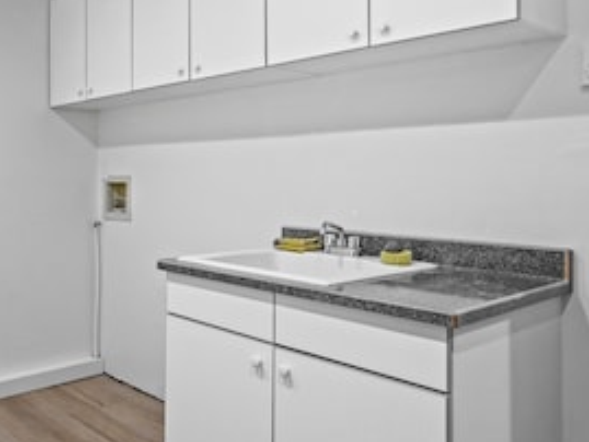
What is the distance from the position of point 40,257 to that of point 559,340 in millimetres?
2610

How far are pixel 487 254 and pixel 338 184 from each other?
639 mm

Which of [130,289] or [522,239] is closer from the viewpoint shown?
[522,239]

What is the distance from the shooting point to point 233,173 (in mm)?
2917

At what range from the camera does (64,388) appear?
3.46 m

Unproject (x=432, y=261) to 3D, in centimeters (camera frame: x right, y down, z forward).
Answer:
(43, 13, 220)

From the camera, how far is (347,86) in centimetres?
244

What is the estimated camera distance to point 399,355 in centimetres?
156

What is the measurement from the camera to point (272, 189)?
9.03 ft

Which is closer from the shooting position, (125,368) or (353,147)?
(353,147)

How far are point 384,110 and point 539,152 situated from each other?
1.84 ft

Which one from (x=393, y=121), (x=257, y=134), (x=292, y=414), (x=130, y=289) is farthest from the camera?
(x=130, y=289)

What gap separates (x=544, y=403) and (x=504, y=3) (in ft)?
3.45

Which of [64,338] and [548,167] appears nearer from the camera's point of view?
[548,167]

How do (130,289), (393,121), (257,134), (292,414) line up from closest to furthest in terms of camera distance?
(292,414) → (393,121) → (257,134) → (130,289)

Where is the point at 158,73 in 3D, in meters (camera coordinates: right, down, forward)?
(-0.59, -0.63, 2.71)

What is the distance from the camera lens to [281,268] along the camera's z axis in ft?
8.08

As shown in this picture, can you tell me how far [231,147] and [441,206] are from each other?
1.08m

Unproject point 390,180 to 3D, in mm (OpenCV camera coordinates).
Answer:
(320, -145, 2322)

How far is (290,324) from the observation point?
1802 mm

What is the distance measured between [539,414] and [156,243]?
2.06 meters

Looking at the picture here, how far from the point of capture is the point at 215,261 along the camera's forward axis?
2.24 metres

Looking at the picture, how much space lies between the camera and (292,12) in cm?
213
